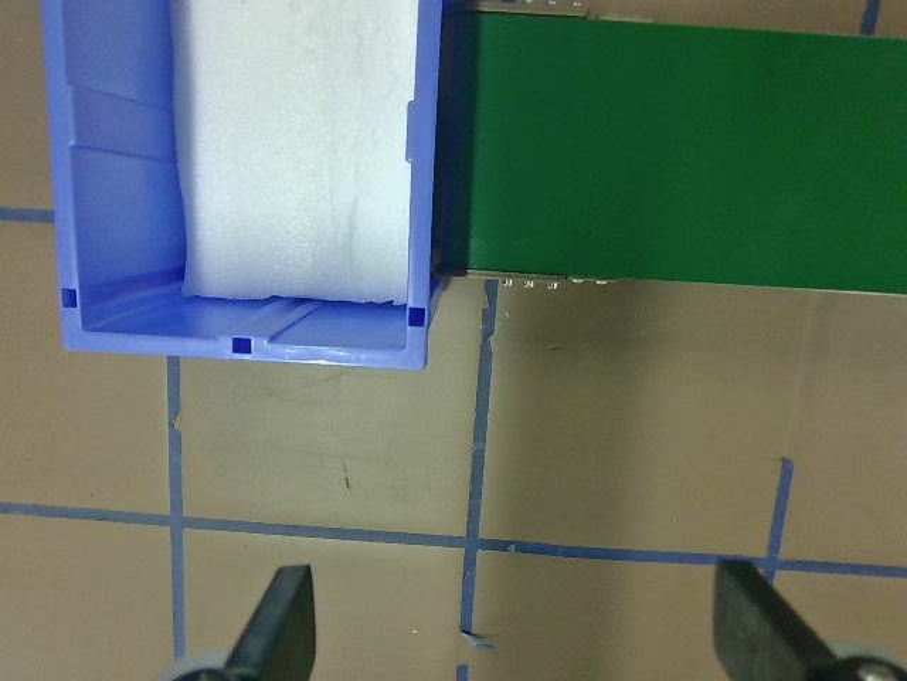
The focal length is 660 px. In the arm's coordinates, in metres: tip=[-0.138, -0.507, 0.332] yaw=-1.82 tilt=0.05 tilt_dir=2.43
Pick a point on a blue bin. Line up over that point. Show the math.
Blue bin: pixel (108, 48)
Where the gripper would land: (487, 346)
Offset right in the image ≈ -0.212 m
Offset up in the image ≈ 0.191 m
Image right, in the arm's axes = (cos(yaw), sin(yaw)) = (cos(-1.82), sin(-1.82)) = (-0.247, -0.969)
Image up, in the arm's axes = (-sin(yaw), cos(yaw)) = (0.969, -0.247)
Move = offset right × image right + offset up × image up = -0.212 × (-0.247, -0.969) + 0.191 × (0.969, -0.247) = (0.237, 0.158) m
Target = tip + move = (-0.138, -0.507) + (0.237, 0.158) = (0.099, -0.349) m
Distance to move = √(0.237² + 0.158²) = 0.285 m
Lined up before moving (within 0.02 m)? 0.285 ≥ 0.02, so no
